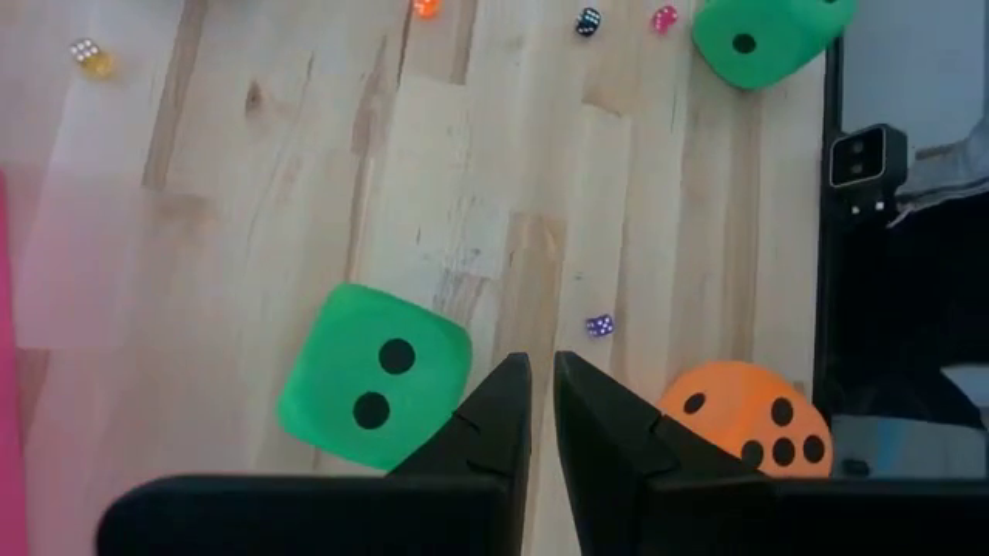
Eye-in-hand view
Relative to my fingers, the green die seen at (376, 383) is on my left.
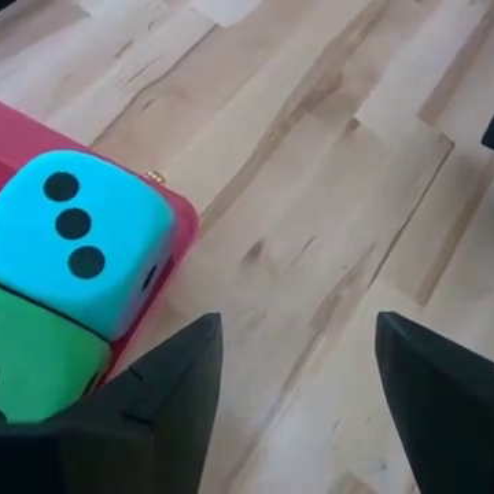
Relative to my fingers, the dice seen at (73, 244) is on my left.
